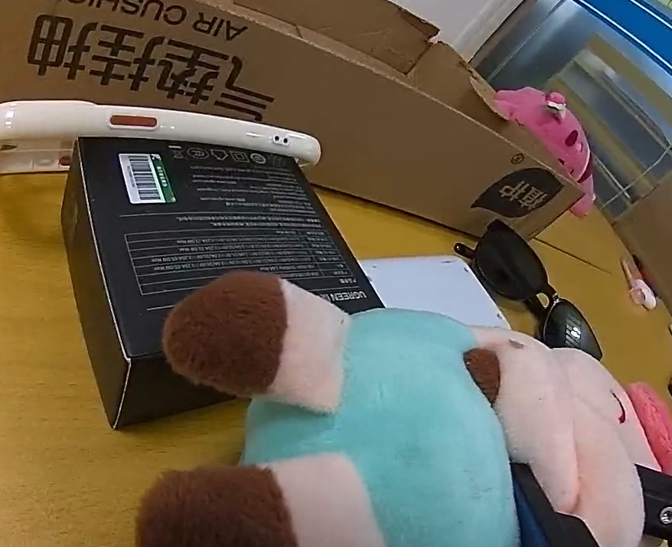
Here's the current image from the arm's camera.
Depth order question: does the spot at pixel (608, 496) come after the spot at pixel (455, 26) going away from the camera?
no

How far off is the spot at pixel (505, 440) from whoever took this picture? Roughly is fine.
It's about 9 cm away.

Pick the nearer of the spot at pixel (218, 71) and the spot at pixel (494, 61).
the spot at pixel (218, 71)

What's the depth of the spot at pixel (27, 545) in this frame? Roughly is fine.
10 cm.

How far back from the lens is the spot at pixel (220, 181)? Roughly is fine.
Roughly 17 cm from the viewpoint.

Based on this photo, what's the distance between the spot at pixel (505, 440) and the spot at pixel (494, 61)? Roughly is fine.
Estimated: 126 cm.

